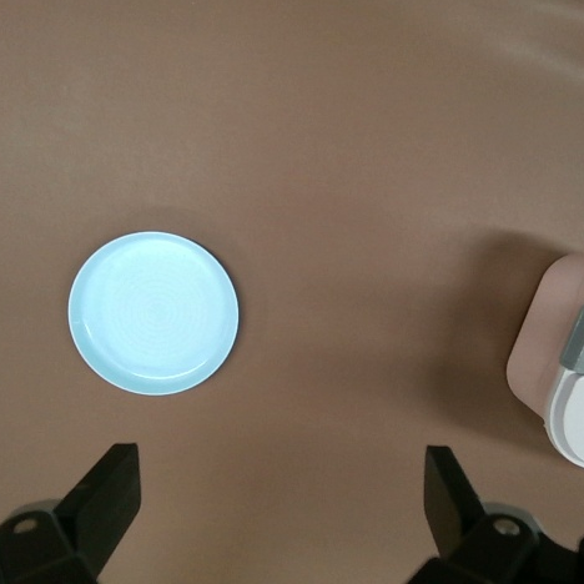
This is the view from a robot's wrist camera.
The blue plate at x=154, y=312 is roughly 7 in across.
